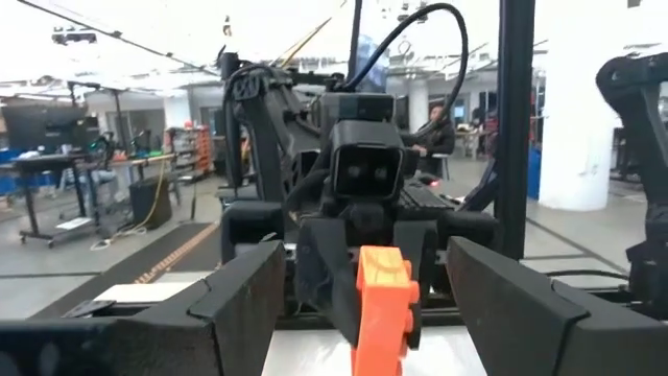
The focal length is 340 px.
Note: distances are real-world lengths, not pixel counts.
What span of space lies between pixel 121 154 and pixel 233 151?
4102 mm

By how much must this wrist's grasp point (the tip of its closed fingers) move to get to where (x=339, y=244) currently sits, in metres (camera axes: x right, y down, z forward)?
(-0.009, 0.013, 0.090)

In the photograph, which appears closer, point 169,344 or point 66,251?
point 169,344

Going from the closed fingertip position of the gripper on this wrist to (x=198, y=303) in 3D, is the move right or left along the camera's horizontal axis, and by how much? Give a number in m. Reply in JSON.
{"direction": "left", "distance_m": 0.036}

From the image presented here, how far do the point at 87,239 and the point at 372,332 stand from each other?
4.37m

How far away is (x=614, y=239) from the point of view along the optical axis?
2911 millimetres

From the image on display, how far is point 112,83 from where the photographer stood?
4659 mm

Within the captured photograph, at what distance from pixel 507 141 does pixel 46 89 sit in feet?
19.12

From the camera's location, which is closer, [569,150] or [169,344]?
[169,344]

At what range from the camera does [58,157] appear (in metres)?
3.47

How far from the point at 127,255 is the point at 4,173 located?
1.70m

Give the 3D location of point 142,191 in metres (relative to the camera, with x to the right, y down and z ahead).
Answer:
(-2.233, 0.006, 3.854)

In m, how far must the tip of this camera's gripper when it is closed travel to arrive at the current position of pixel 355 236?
0.12

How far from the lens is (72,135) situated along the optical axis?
3.56 meters

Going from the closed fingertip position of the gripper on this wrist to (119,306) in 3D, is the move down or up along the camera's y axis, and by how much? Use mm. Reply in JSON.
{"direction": "down", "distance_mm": 188}

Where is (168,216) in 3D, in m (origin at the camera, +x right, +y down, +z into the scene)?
(-2.072, 0.314, 4.139)

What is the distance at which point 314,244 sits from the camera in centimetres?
19.8

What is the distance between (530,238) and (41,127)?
192.07 inches

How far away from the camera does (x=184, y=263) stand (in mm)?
2822

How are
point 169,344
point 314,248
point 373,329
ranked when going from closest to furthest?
1. point 169,344
2. point 373,329
3. point 314,248

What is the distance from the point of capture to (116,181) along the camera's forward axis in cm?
412.0

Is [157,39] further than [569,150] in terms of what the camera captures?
Yes

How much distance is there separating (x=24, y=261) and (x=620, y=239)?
5334 mm

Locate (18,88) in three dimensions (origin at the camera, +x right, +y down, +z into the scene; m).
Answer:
(-4.128, -1.331, 4.337)

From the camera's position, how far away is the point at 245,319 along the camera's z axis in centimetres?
7.2

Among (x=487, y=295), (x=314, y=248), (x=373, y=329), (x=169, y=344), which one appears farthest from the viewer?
(x=314, y=248)

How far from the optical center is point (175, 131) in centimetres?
492.9
